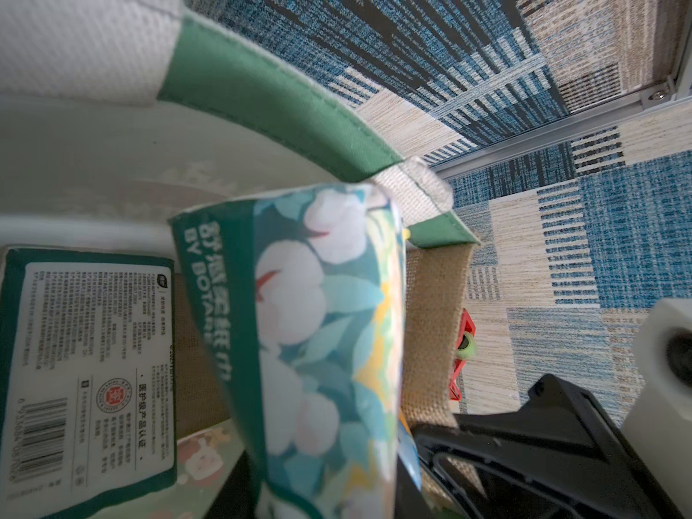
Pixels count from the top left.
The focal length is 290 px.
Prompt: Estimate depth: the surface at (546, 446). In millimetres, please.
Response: 141

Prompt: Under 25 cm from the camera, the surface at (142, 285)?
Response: Yes

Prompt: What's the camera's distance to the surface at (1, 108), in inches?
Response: 2.2

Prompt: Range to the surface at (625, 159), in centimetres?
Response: 51.4

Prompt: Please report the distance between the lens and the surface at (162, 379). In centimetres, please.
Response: 17.1

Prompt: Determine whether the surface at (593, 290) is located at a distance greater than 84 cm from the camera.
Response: No

